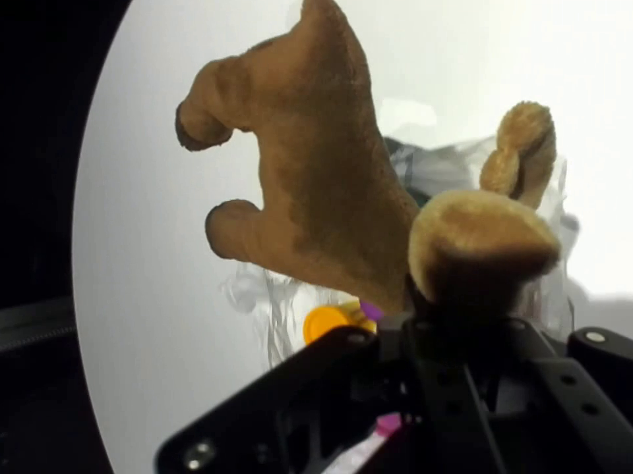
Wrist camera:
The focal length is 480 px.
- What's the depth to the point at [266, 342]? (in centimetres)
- 47 centimetres
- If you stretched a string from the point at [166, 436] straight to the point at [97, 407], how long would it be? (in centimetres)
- 17 centimetres
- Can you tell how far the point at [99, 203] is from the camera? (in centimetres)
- 71 centimetres
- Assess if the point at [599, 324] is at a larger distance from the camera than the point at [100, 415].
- No
